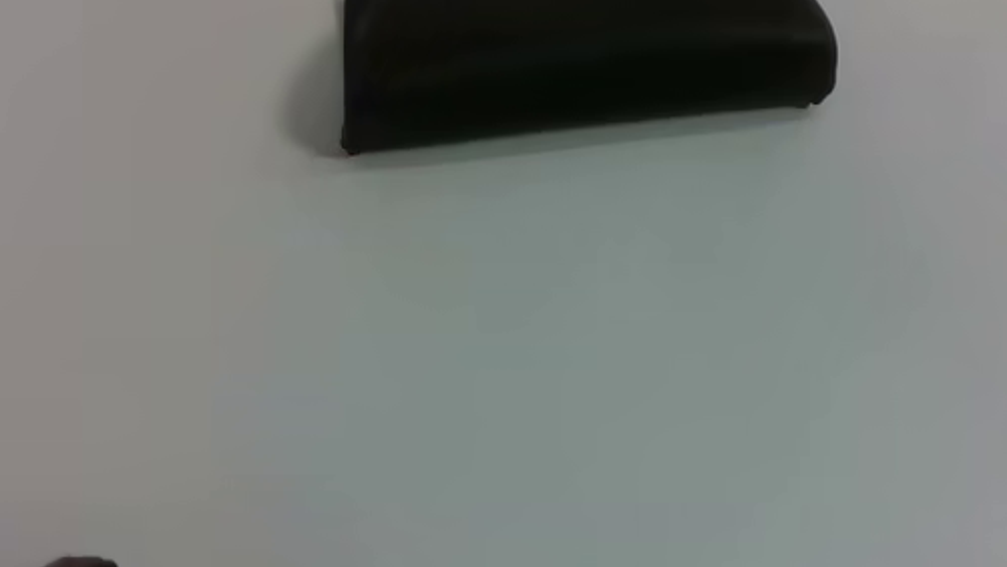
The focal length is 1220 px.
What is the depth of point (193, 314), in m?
0.400
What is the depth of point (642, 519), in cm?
39.5
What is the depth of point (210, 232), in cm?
41.1
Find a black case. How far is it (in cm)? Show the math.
Location: (630, 31)
Edges: (344, 63), (824, 14)
Apparent span = √((824 − 344)² + (63 − 14)²) = 482 px
True span ≈ 16.8 cm
Distance = focal length × true span / apparent span = 1220 × 16.8 / 482 = 42.5 cm
